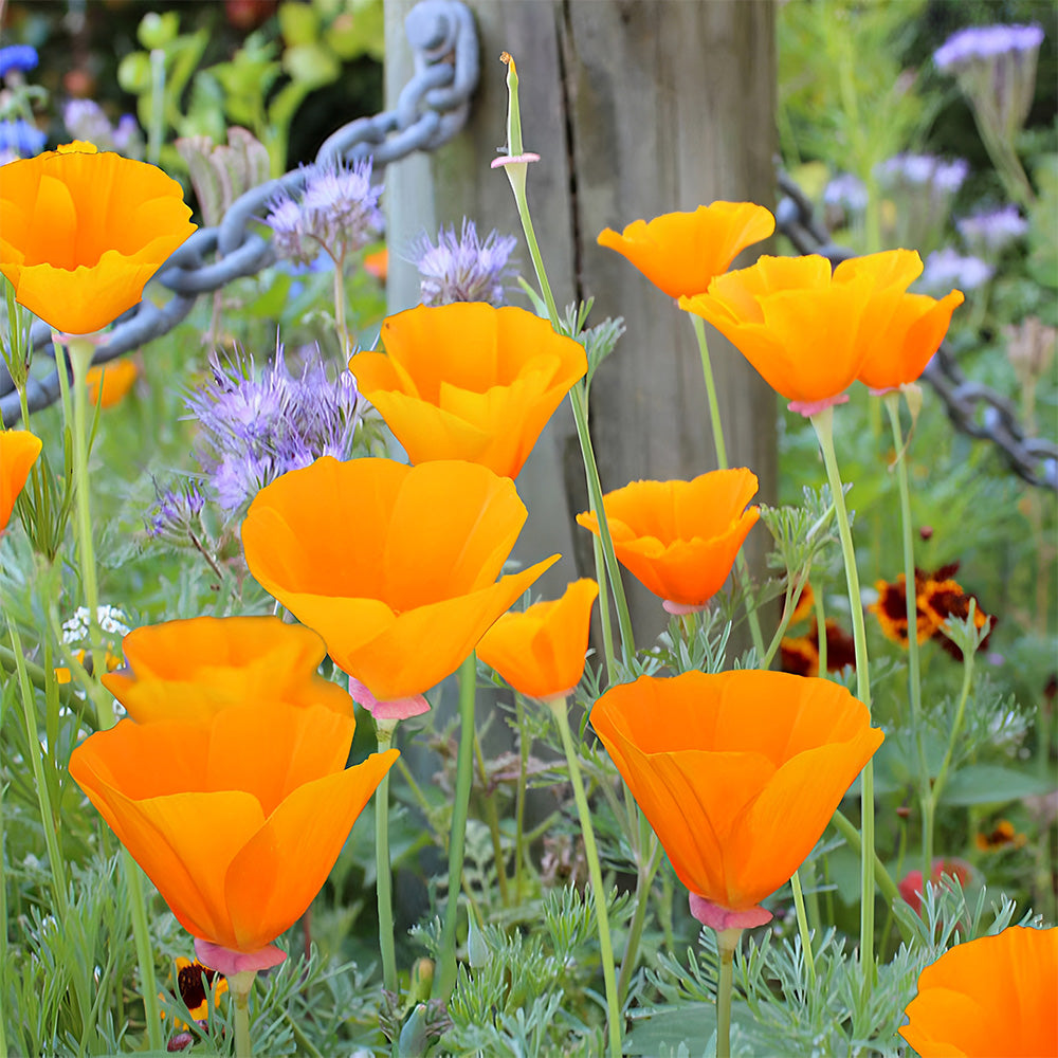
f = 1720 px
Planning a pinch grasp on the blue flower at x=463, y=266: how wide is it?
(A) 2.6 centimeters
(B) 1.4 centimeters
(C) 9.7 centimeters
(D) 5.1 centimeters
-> A
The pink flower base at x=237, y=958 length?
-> 1.6 centimeters
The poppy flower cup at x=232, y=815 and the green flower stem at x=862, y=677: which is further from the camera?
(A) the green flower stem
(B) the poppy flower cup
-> A
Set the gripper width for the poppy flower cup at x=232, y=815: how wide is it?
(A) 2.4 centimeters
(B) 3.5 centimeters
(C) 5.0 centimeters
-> C
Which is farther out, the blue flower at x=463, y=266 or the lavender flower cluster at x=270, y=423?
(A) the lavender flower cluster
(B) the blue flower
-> B
